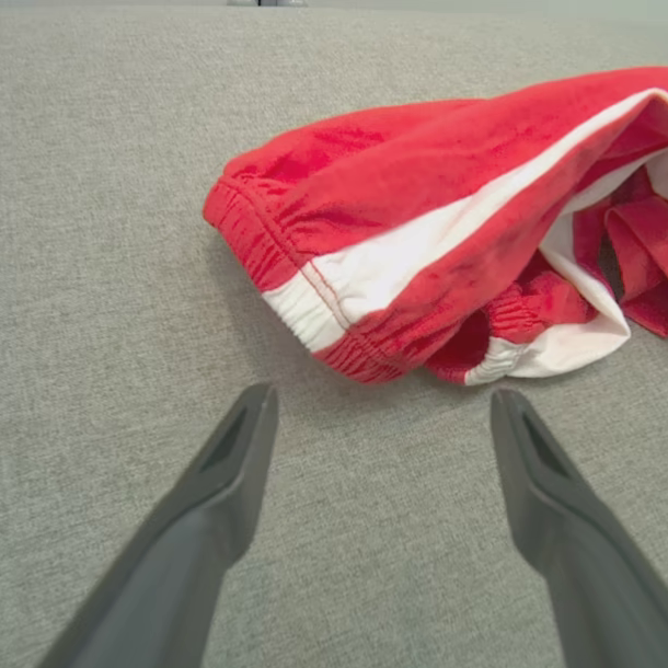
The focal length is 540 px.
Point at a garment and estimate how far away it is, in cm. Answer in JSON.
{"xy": [423, 220], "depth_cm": 15.9}
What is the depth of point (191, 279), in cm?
20.2
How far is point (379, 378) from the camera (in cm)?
16.8
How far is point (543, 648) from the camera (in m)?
0.170
